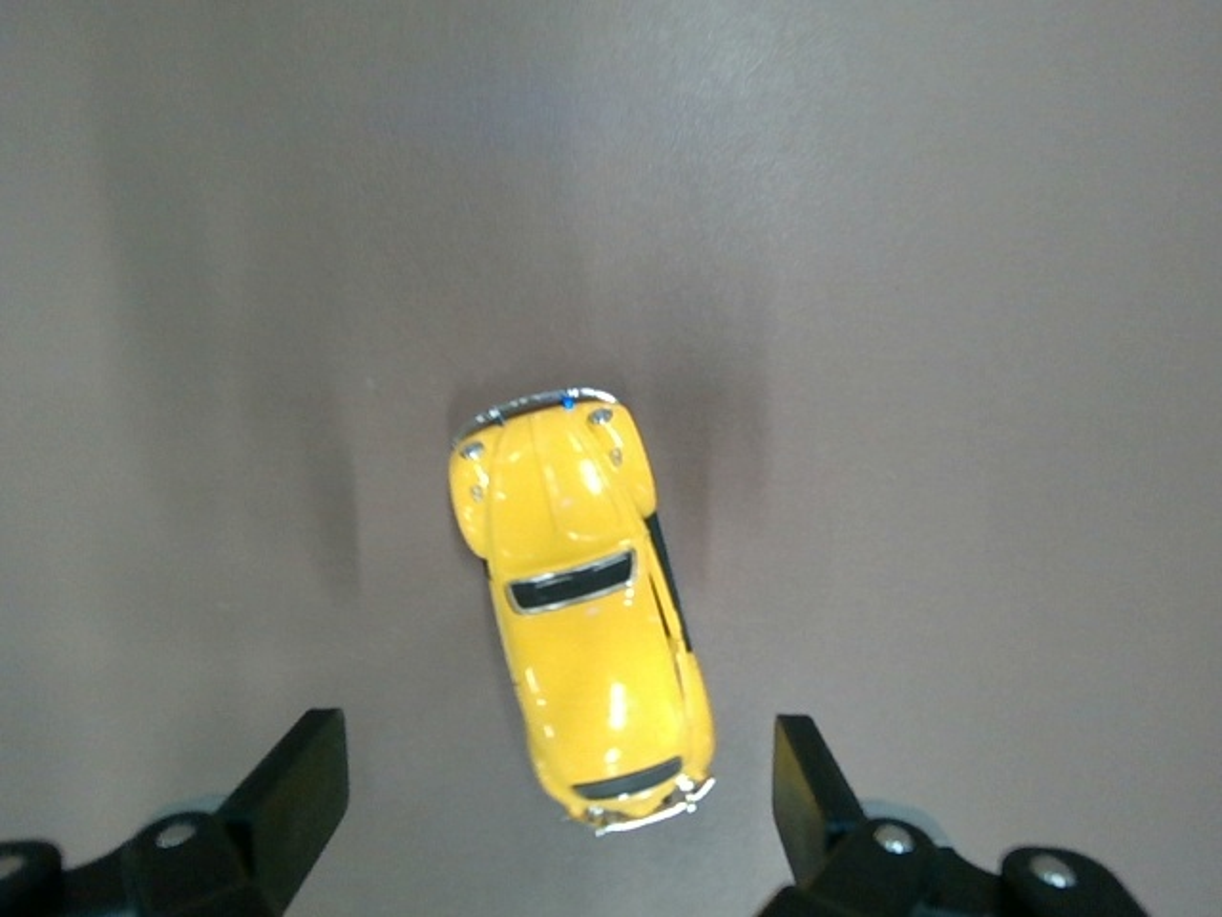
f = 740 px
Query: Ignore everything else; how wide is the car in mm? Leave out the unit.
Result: 40
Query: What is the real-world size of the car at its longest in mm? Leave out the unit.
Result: 104
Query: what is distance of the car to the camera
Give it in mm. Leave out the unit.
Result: 156
